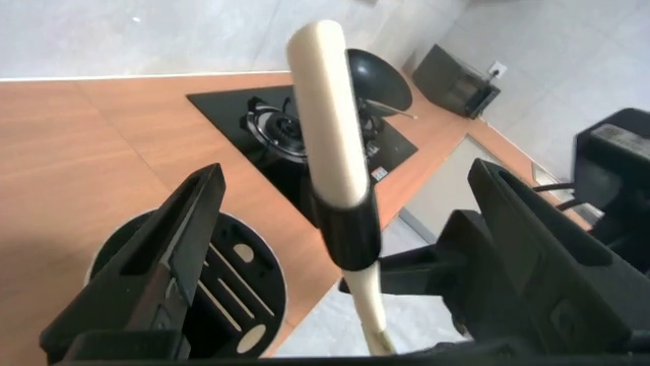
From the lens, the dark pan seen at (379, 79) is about 1.163 metres away.
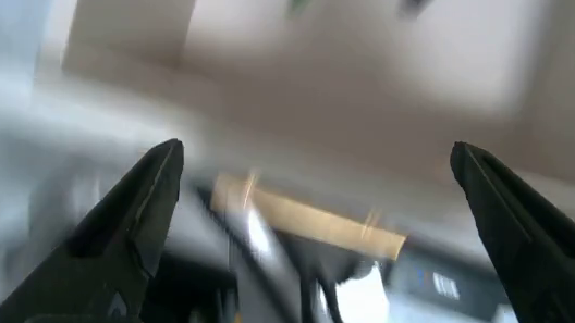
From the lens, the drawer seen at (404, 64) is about 0.342 metres away.
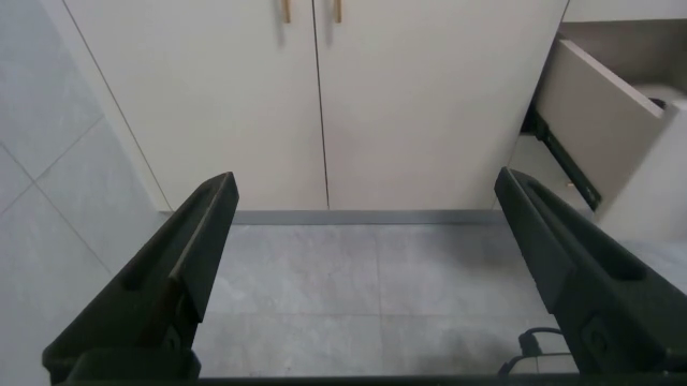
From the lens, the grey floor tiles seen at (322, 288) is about 0.905 metres away.
